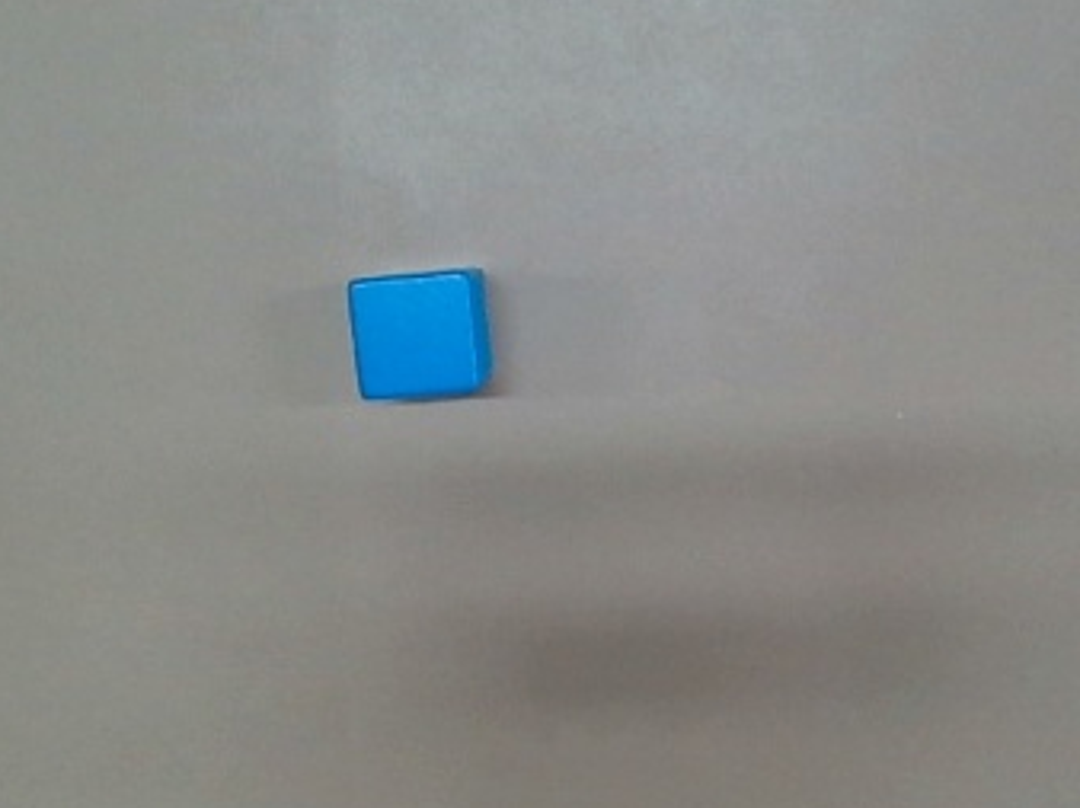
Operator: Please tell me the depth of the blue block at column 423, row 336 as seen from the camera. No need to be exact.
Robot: I'd say 51 centimetres.
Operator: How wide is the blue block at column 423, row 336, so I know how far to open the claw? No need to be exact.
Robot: Looks like 6 centimetres.
